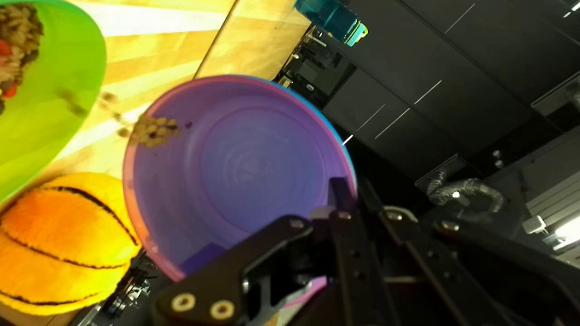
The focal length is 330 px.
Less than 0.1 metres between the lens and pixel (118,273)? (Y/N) N
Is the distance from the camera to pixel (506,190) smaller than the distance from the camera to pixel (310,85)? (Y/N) Y
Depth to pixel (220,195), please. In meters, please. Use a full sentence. Along the camera's viewing axis, pixel (220,195) is 0.20 metres out.
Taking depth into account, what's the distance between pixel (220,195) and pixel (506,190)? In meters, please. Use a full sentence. The straight-line distance between pixel (220,195) and pixel (506,190) is 5.86 metres.
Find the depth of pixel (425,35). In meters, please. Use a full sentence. The estimated depth of pixel (425,35) from the camera is 4.70 metres.
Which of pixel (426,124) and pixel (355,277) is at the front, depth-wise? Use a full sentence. Out of pixel (426,124) and pixel (355,277), closest to the camera is pixel (355,277).
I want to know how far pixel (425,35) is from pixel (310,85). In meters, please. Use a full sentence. A string stretched from pixel (425,35) to pixel (310,85) would measure 1.99 metres.
